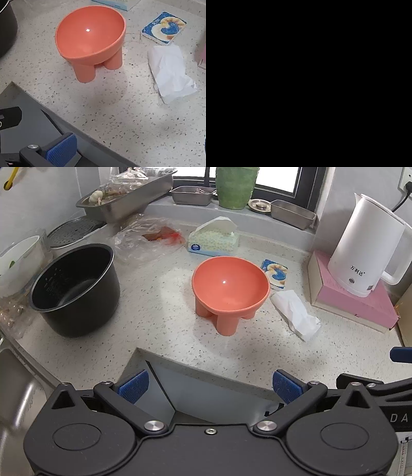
(1) Estimate the true distance between the crumpled white tissue near (172, 73) and the orange footed bowl near (91, 37). Measure in centimeters.
Solution: 16.3 cm.
(2) What's the camera depth reading for the orange footed bowl near (91, 37), in centimeters?
Solution: 36.4 cm.
(3) Looking at this photo, what's the depth of the crumpled white tissue near (172, 73), in centimeters?
Solution: 33.9 cm.
